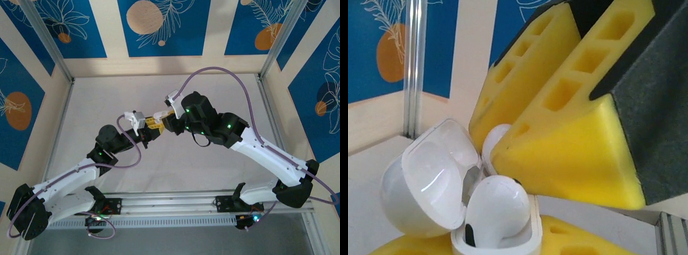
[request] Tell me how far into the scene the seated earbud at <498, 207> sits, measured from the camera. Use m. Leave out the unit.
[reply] 0.065
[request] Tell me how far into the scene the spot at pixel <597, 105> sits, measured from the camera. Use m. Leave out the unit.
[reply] 0.064
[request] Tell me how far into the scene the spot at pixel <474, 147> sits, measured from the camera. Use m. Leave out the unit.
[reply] 0.099
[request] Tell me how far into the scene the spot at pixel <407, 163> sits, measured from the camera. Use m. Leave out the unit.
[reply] 0.061
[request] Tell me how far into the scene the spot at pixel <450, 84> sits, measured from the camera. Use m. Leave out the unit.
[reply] 0.830
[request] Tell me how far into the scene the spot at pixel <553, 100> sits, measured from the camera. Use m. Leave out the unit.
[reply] 0.081
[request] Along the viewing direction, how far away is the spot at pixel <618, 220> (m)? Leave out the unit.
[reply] 0.650
